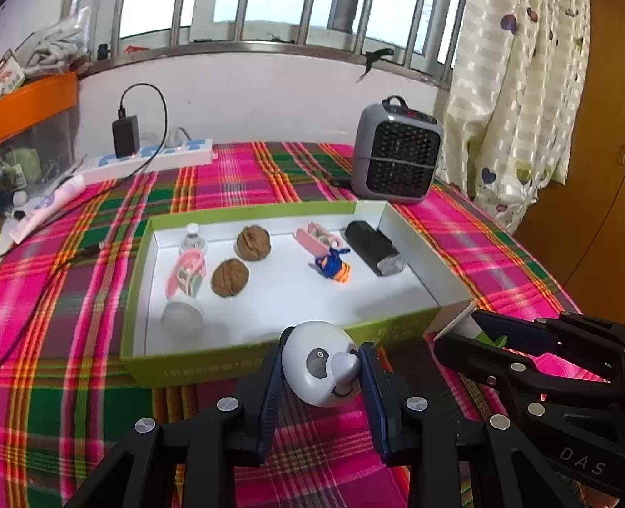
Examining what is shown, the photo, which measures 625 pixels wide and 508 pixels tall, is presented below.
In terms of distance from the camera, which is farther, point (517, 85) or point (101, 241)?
point (517, 85)

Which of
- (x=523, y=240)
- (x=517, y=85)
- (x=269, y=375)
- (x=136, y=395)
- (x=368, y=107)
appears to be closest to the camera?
(x=269, y=375)

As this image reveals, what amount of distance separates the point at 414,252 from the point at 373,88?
53.3 cm

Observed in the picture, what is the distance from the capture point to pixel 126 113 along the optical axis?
456 mm

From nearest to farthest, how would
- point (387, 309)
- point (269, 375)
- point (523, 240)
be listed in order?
point (269, 375) < point (387, 309) < point (523, 240)

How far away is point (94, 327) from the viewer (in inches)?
6.33

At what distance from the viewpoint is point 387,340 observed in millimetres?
179

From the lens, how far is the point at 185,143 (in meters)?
0.425

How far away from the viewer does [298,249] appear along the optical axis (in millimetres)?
261

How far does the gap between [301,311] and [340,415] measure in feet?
0.274

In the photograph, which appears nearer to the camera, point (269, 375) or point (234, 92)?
point (269, 375)

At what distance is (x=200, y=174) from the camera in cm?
37.9

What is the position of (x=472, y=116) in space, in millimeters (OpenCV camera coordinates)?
(431, -389, 611)

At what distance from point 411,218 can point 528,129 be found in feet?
2.149

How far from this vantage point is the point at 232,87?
0.512m

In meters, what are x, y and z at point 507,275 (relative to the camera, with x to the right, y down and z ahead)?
(0.240, 0.021, 0.285)

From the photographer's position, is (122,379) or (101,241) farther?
(101,241)

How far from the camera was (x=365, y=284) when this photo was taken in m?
0.236

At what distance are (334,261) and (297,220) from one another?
0.216ft

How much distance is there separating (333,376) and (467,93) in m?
0.793

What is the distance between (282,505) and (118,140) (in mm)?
501

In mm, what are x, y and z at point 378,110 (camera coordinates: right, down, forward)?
(77, -175, 300)

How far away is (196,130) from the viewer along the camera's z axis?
21.34 inches
